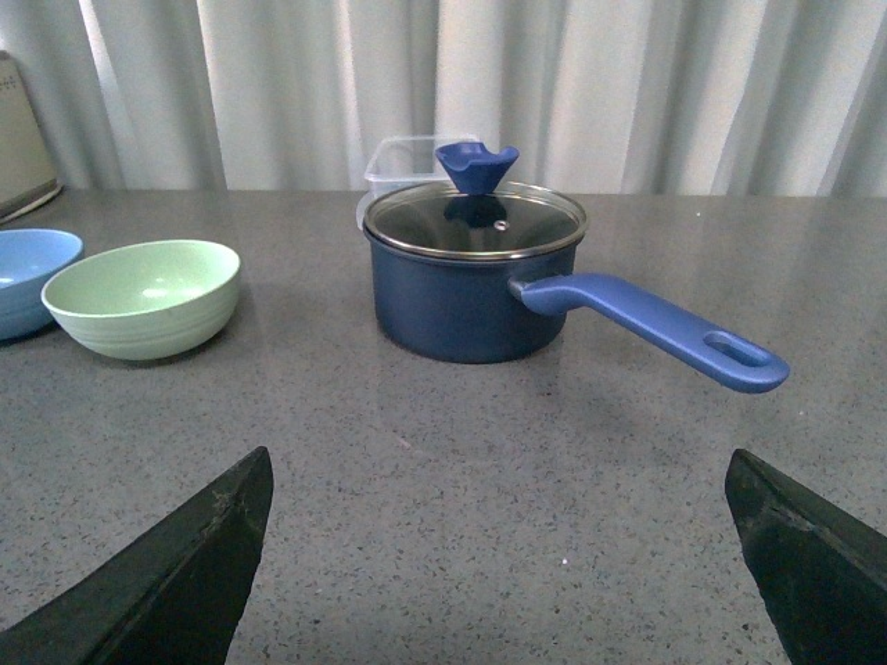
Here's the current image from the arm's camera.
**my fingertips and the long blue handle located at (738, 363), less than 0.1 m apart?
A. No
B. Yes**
A

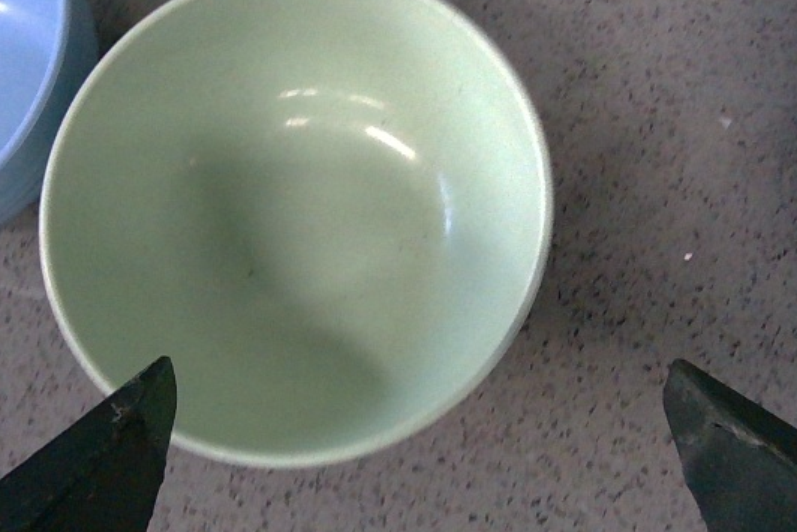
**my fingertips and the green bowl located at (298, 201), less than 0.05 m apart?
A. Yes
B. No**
B

